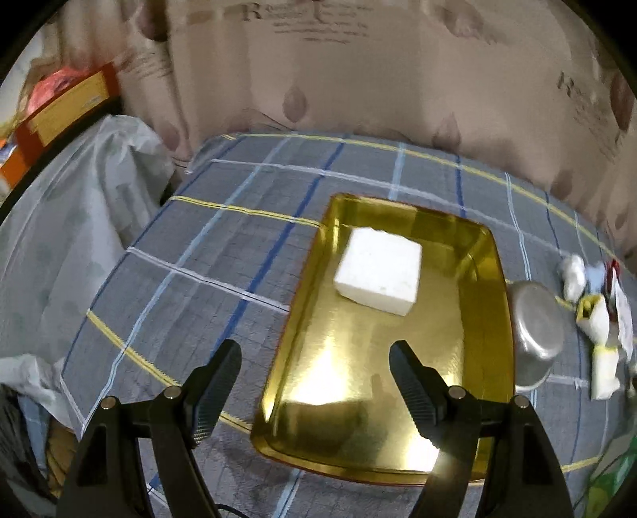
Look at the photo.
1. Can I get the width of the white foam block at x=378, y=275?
7.0cm.
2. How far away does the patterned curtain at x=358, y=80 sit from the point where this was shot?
30.4cm.
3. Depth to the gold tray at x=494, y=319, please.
16.9cm.
